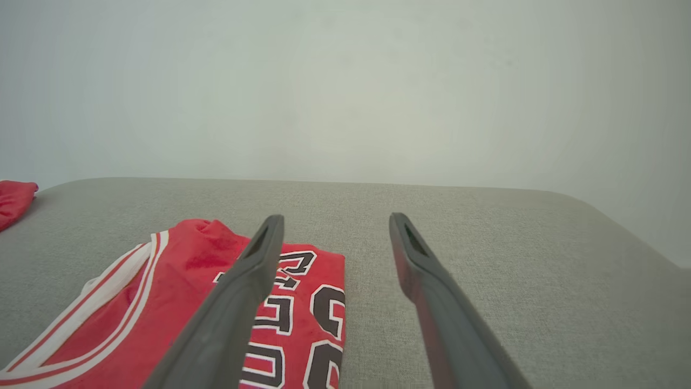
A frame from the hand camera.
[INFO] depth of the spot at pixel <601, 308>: 22.7 cm
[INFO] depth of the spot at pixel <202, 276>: 19.9 cm
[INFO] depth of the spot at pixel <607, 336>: 20.4 cm
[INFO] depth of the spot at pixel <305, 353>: 17.1 cm
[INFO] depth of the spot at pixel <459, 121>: 56.3 cm
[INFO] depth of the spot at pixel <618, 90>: 49.2 cm
